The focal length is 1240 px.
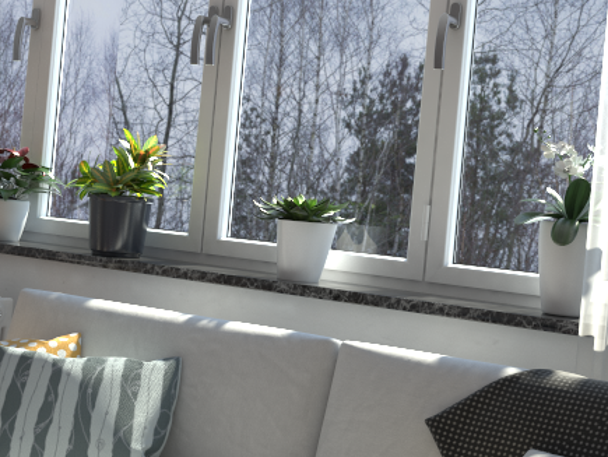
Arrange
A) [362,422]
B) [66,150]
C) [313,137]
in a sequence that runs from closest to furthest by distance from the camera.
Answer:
1. [362,422]
2. [313,137]
3. [66,150]

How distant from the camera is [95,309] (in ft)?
10.6

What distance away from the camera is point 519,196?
3.21 m

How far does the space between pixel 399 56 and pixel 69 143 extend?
1262 mm

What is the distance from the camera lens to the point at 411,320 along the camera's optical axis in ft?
10.1

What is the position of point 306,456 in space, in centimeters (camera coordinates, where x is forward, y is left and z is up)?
(282, -1, -52)

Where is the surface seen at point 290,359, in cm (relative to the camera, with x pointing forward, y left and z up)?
(287, 3, -30)

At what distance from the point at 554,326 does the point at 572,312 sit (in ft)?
0.35

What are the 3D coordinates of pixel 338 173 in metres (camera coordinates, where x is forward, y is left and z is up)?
(3.52, -0.10, 0.16)

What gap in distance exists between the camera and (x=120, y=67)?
399cm

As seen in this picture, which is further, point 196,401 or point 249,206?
point 249,206

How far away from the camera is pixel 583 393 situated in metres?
2.49

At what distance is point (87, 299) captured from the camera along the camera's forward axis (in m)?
3.30

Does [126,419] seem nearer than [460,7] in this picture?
Yes

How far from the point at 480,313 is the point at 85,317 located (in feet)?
3.37

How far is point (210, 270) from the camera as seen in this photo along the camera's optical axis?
3.46 meters

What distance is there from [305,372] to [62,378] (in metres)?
0.57

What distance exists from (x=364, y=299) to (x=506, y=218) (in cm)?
44

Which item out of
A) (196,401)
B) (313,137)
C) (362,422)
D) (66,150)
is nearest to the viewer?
(362,422)

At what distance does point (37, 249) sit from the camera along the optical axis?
377 cm

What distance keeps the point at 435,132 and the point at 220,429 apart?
39.4 inches

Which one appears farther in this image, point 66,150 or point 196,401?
point 66,150

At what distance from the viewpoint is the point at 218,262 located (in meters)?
3.71
